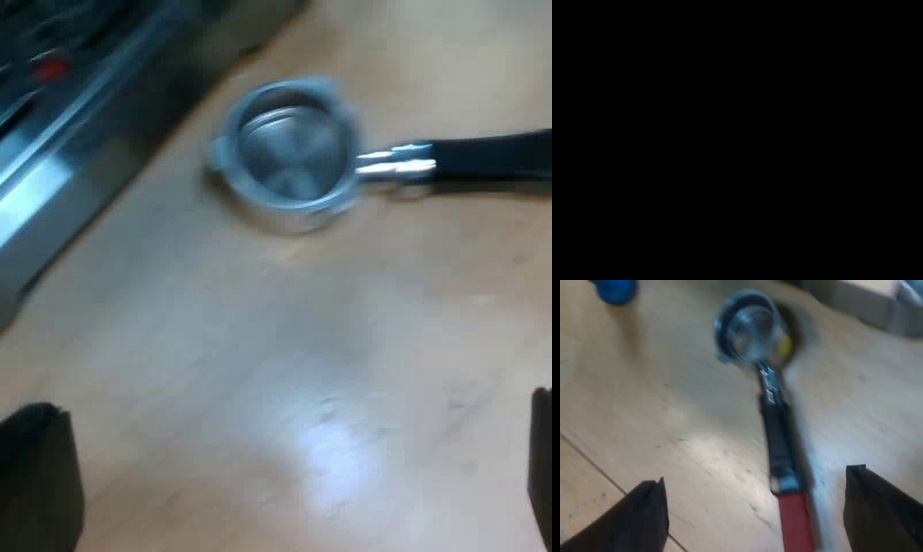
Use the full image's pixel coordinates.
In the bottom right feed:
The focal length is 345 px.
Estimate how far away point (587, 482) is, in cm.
38.1
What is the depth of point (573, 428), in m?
0.398
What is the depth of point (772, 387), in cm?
28.8
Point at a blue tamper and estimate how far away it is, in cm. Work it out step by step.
Position in the image: (615, 289)
Endpoints: (597, 293), (635, 293)
Size in pixels = 635 - 597 = 38 px
Actual size ≈ 4.0 cm
Depth = focal length · actual size / size in pixels = 345 · 4.0 / 38 = 36.3 cm
